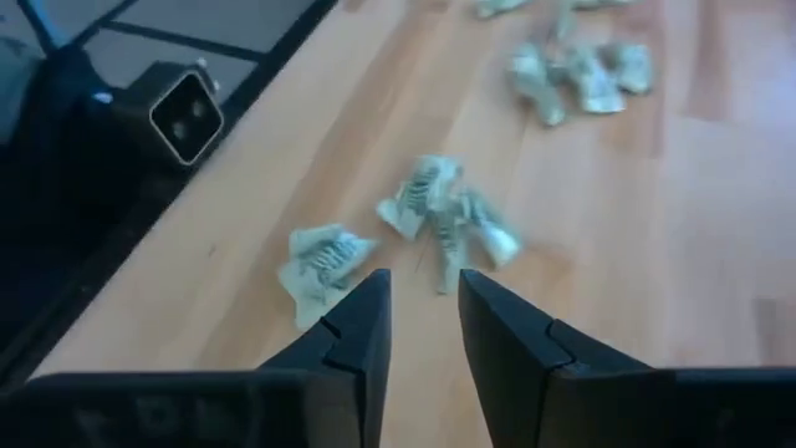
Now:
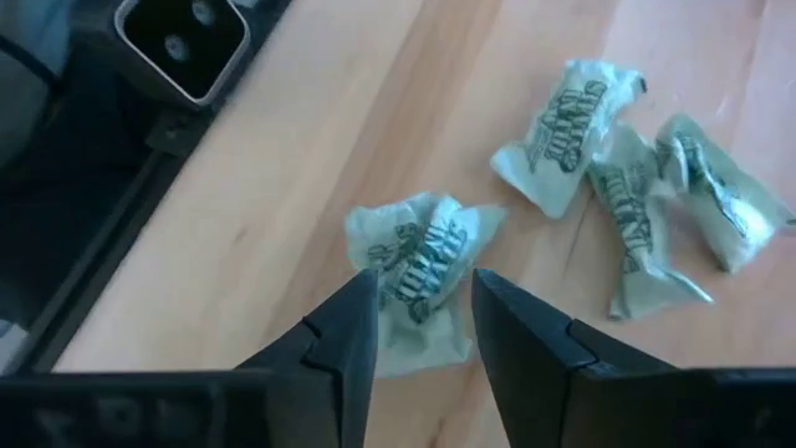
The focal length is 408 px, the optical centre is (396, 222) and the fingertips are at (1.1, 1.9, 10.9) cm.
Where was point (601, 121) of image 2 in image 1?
[436, 188]
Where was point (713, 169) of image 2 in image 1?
[485, 212]
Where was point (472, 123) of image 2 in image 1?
[366, 186]
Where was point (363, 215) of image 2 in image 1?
[301, 233]
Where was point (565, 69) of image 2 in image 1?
[418, 159]
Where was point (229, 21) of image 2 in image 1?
[213, 115]
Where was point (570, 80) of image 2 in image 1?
[421, 165]
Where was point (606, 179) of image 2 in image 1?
[437, 218]
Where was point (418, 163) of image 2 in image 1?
[333, 207]
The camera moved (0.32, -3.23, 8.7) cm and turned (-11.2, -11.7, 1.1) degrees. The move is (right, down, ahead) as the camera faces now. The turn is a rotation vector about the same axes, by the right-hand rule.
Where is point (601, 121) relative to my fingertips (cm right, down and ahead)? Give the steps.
Same point in image 1: (436, 188)
Lens distortion: small
Corrected for the turn = (436, 188) rotated by (11.2, 11.7, -1.1) degrees = (525, 100)
Shift in x = 525 − 601 = -76 px
Pixels from centre = 525 − 396 = 129 px
Depth = (focal length × move right − pixels from centre × move ahead) / shift = (408 × 0.32 − 129 × 8.7) / (-76) = (130.56 − 1122.3) / (-76) = -991.74 / (-76) = 13.0 cm
Right of the camera = (x − centre x) × depth / focal length = (601 − 396) × 13.0 / 408 = 6.5 cm
Down from the camera = (y − centre y) × depth / focal length = (121 − 222) × 13.0 / 408 = -3.2 cm
Offset = (right, down, depth) − fingertips = (6.5, -3.2, 13.0) − (1.1, 1.9, 10.9) = (5.4, -5.1, 2.1) cm
Would closing now pinch that exact spot? no
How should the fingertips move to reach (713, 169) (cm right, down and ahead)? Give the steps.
Same point in image 1: (485, 212)
Lens distortion: small
Corrected for the turn = (485, 212) rotated by (11.2, 11.7, -1.1) degrees = (581, 124)
Shift in x = 581 − 713 = -132 px
Pixels from centre = 581 − 396 = 185 px
Depth = (focal length × move right − pixels from centre × move ahead) / shift = (408 × 0.32 − 185 × 8.7) / (-132) = (130.56 − 1609.5) / (-132) = -1478.94 / (-132) = 11.2 cm
Right of the camera = (x − centre x) × depth / focal length = (713 − 396) × 11.2 / 408 = 8.7 cm
Down from the camera = (y − centre y) × depth / focal length = (169 − 222) × 11.2 / 408 = -1.5 cm
Offset = (right, down, depth) − fingertips = (8.7, -1.5, 11.2) − (1.1, 1.9, 10.9) = (7.6, -3.4, 0.3) cm
Would closing now pinch that exact spot? no
